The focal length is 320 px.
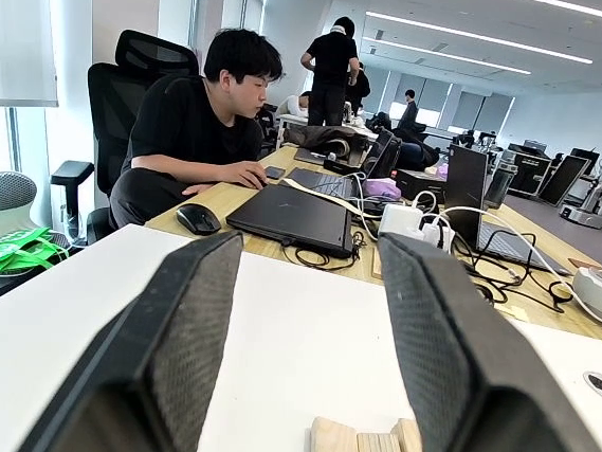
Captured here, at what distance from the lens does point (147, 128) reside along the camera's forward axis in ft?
3.183

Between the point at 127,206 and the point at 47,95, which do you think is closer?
the point at 127,206

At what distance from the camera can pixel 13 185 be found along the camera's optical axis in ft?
4.713

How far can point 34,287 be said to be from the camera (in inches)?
14.58

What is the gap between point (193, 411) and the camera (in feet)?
0.221

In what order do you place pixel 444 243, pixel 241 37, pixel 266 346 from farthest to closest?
pixel 241 37, pixel 444 243, pixel 266 346

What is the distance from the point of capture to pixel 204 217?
0.605 meters

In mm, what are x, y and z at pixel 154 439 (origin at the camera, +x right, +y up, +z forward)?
(-26, -38, 58)

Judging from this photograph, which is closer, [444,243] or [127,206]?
[444,243]

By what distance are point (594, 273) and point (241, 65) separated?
996mm

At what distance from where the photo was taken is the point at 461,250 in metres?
0.808

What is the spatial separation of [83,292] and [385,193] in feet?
2.976

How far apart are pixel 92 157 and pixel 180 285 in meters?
1.623

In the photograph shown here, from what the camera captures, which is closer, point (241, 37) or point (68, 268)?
point (68, 268)

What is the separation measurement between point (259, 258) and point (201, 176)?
0.495 meters

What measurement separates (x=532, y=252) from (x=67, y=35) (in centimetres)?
178.6

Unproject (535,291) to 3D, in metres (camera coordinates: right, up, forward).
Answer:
(0.497, -0.139, 0.663)

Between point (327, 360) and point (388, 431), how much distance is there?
0.091 metres

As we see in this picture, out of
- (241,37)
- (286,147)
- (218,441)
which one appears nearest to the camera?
(218,441)

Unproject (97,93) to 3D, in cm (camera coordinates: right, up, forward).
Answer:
(-76.5, 49.8, 125.0)

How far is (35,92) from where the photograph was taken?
4.343 feet

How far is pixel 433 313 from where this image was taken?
2.43 inches

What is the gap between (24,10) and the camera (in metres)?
1.214
